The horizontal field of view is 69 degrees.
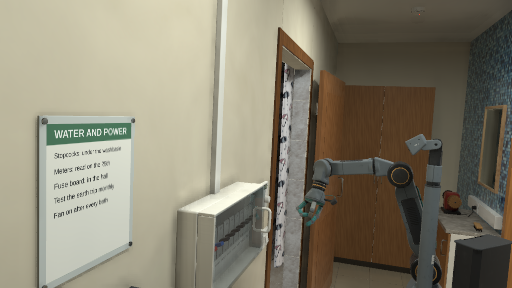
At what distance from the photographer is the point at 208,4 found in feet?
3.383

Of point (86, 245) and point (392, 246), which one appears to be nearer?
point (86, 245)

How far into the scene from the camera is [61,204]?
575 mm

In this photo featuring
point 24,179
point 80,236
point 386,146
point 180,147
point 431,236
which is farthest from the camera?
point 386,146

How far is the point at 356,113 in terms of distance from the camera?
4.136m

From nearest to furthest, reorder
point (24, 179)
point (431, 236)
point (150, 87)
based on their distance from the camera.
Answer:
point (24, 179)
point (150, 87)
point (431, 236)

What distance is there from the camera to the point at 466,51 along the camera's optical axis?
13.713 feet

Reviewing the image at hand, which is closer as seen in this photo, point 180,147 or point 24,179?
point 24,179

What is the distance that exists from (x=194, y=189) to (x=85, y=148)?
1.461 ft

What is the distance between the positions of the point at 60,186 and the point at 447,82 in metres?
4.509

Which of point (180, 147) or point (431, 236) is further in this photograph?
point (431, 236)

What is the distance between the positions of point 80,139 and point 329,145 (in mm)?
2649

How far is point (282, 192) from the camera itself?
2.801m

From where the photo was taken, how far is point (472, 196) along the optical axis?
3539mm

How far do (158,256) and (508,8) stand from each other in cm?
327.5

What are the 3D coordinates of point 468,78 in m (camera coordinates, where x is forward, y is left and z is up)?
(4.141, -2.358, 0.727)

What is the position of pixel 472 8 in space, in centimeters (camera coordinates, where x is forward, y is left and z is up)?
(295.6, -171.5, 107.3)

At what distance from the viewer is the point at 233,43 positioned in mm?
1232

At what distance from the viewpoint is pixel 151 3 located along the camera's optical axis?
77.3cm

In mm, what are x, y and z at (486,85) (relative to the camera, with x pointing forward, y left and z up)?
(3461, -2137, 542)

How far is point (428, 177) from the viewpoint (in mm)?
1313

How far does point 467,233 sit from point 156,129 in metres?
2.852

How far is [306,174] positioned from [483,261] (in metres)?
1.663
